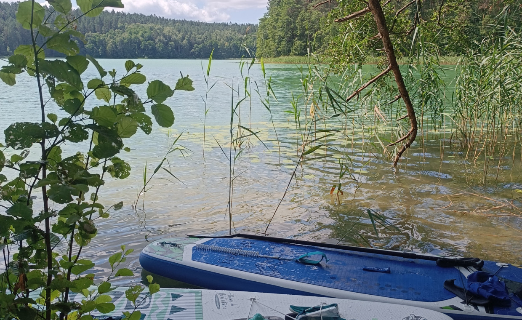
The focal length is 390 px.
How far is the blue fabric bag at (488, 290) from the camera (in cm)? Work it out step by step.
Edge pixels: (466, 279), (510, 302)
Actual size: about 29.5 cm
Size in the image = sqrt((510 - 466)^2 + (302 - 279)^2) = 50 px
Distance from the camera = focal length * actual size / size in the image = 390 * 29.5 / 50 = 230.1 cm
